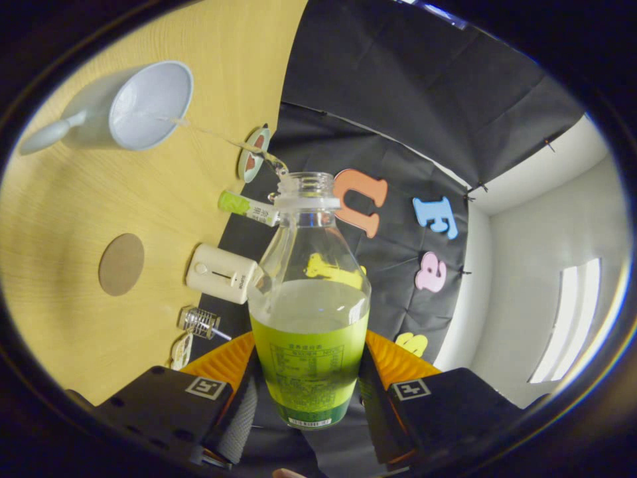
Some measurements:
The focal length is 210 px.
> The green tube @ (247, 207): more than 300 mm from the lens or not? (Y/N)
Y.
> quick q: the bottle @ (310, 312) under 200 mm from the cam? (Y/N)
Y.
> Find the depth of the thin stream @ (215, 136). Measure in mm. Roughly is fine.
416 mm.
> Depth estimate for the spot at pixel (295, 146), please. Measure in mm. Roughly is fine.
868 mm.
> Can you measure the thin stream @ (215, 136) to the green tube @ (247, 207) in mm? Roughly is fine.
243 mm.
